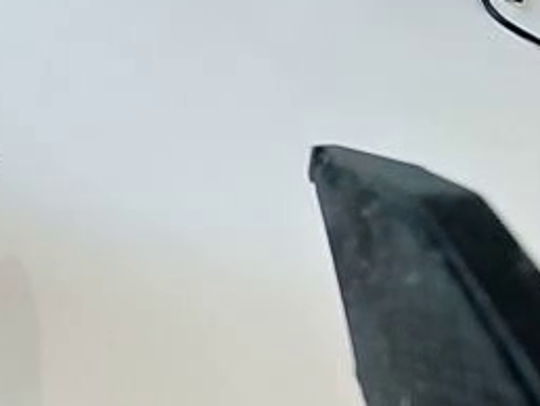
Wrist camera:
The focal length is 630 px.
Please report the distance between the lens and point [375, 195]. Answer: Roughly 0.084 m.
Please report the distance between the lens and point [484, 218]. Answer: Roughly 0.074 m.
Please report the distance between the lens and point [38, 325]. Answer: Roughly 0.150 m.
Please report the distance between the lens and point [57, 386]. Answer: Roughly 0.144 m.
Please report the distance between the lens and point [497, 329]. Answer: Roughly 0.064 m.
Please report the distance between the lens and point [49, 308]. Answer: Roughly 0.154 m.
